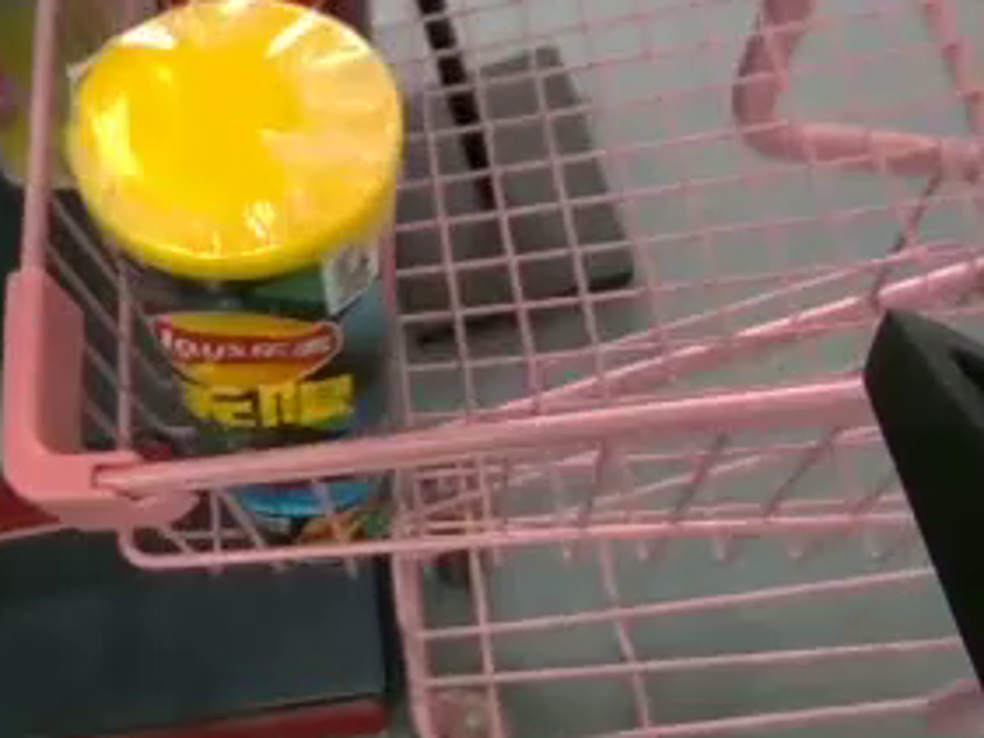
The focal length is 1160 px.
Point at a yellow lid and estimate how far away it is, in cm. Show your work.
Pixel: (236, 127)
Edges: (68, 136), (400, 136)
Span in pixels = 400 - 68 = 332 px
True span ≈ 6.8 cm
Distance from the camera = focal length * true span / span in pixels = 1160 * 6.8 / 332 = 23.8 cm
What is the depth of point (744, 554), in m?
0.98
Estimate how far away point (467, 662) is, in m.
0.92
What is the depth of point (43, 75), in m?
0.39
